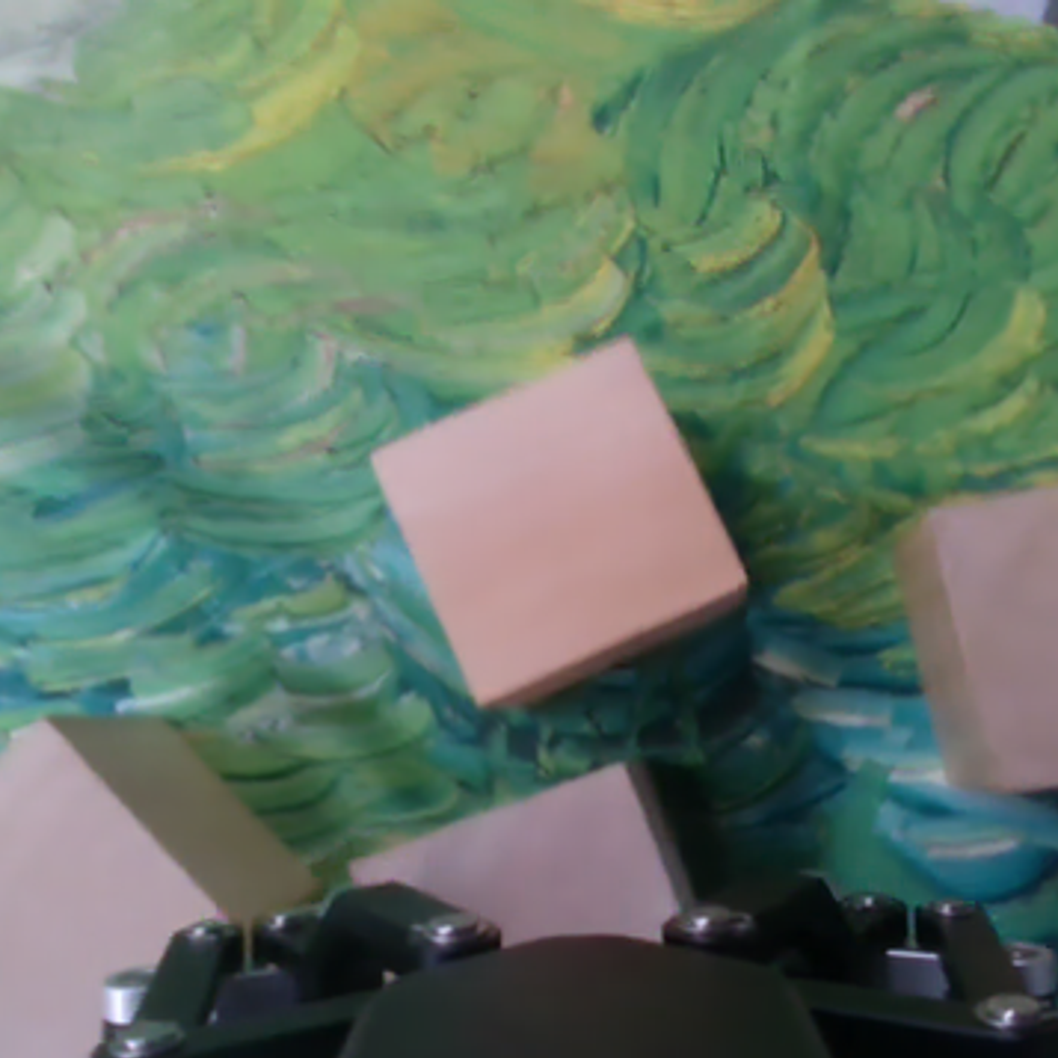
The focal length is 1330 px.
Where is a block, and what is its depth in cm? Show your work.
Position in the image: (546, 493)
Opposite edges: (500, 394), (619, 658)
Size in the image = √((619 − 500)² + (658 − 394)²) = 290 px
True size ≈ 6.0 cm
Depth = focal length × true size ÷ size in the image = 1330 × 6.0 ÷ 290 = 27.5 cm
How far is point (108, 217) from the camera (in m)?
0.351
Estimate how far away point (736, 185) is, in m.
0.340
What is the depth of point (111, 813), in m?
0.264
